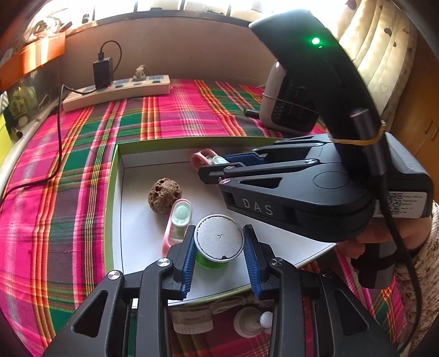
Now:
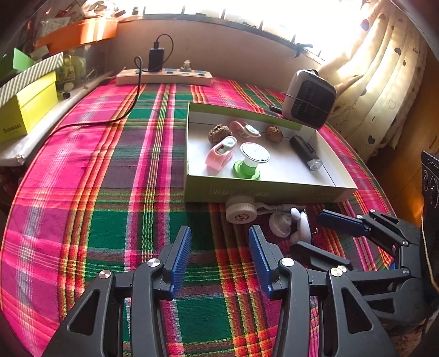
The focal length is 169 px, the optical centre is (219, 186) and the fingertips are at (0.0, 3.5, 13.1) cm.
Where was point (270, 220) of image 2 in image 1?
[235, 321]
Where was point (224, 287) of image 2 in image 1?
out of view
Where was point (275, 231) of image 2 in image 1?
[240, 333]
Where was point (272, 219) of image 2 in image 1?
[237, 320]
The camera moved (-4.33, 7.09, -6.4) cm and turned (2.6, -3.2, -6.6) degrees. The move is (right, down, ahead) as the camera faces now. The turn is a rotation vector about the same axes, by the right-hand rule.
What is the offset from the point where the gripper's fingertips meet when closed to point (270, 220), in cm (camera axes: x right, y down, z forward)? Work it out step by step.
Match in image 1: (235, 321)
Lens distortion: too large to triangulate
Depth by eye: about 14.9 cm
Right of the camera: about 4.7 cm
Down from the camera: about 3.1 cm
From the fingertips = (right, down, depth) - fingertips = (4.7, 3.1, 14.9) - (0.0, 3.5, 13.1) = (4.7, -0.4, 1.8) cm
Would closing now pinch that exact spot? no
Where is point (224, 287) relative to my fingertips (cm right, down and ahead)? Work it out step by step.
Match in image 1: out of view, so can't triangulate
Depth by eye: about 11.5 cm
Right of the camera: about 0.4 cm
Down from the camera: about 7.8 cm
From the fingertips = (right, down, depth) - fingertips = (0.4, 7.8, 11.5) - (0.0, 3.5, 13.1) = (0.4, 4.3, -1.6) cm
Would closing now pinch that exact spot? no
